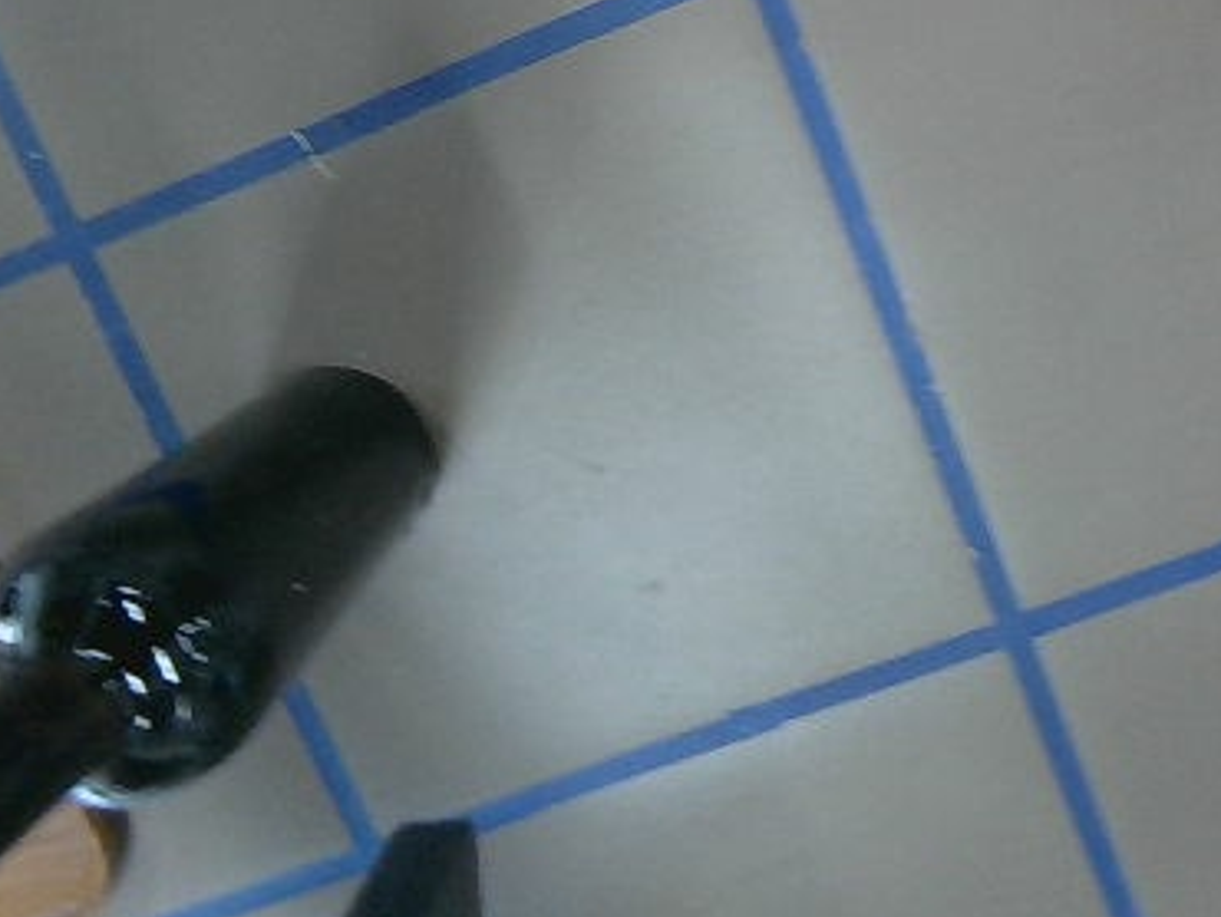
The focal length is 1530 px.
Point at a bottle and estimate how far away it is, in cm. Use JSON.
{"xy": [150, 621], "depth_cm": 34.2}
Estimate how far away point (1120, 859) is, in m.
0.527
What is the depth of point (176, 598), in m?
0.348
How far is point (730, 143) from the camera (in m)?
0.480
